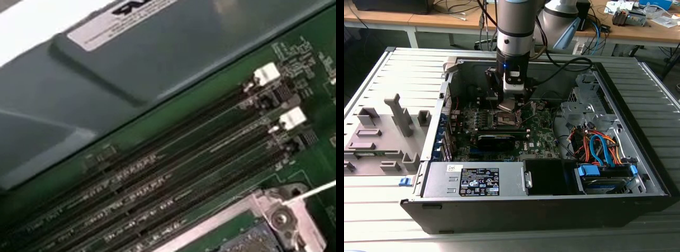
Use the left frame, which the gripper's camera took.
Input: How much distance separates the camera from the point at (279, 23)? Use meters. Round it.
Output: 0.21 m from the camera.
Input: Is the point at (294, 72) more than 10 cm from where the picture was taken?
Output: Yep.
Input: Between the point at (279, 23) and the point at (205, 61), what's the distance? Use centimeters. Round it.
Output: Straight line: 4 cm.
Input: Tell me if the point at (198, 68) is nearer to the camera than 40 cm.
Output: Yep.
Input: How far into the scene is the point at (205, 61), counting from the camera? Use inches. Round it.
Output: Estimated at 8 in.
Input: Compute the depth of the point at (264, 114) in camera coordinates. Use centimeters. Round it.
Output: It's 21 cm away.
